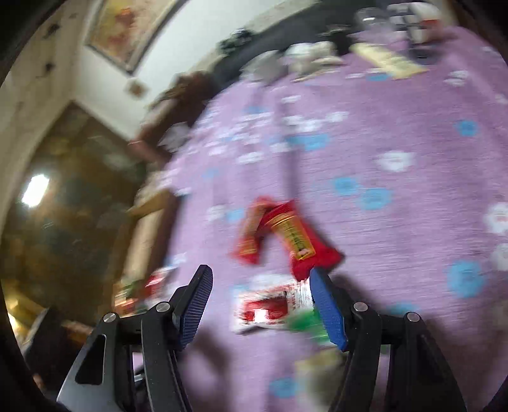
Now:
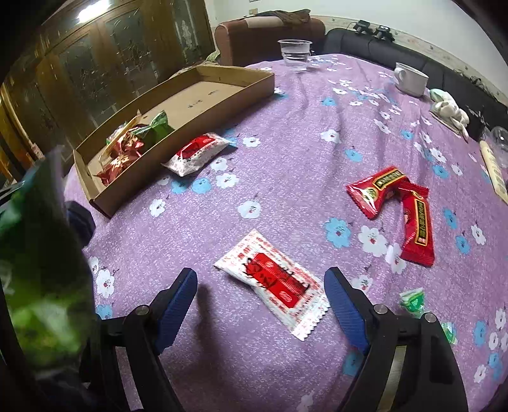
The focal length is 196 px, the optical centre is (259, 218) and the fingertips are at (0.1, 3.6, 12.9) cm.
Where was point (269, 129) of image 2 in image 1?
[183, 239]
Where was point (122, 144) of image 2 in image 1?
[125, 305]
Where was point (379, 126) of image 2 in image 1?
[247, 160]
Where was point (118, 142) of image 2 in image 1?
[123, 305]
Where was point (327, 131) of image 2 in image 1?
[209, 211]
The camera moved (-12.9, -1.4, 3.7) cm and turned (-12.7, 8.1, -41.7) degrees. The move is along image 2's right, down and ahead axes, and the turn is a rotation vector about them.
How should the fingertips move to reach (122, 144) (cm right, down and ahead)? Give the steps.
Same point in image 1: (125, 305)
Lens distortion: too large to triangulate
Depth by eye ≈ 18.8 cm
Right of the camera ≈ -17.1 cm
Down from the camera ≈ -9.3 cm
From the fingertips = (right, down, depth) - fingertips = (-17.1, -9.3, 18.8) - (0.1, 3.6, 12.9) = (-17.2, -12.9, 5.9) cm
Is that point where the fingertips would close? no
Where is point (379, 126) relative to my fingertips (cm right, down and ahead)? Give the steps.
Same point in image 1: (247, 160)
Lens distortion: too large to triangulate
Depth by eye ≈ 19.8 cm
Right of the camera ≈ 15.7 cm
Down from the camera ≈ -11.9 cm
From the fingertips = (right, down, depth) - fingertips = (15.7, -11.9, 19.8) - (0.1, 3.6, 12.9) = (15.6, -15.5, 6.9) cm
Is that point where the fingertips would close? no
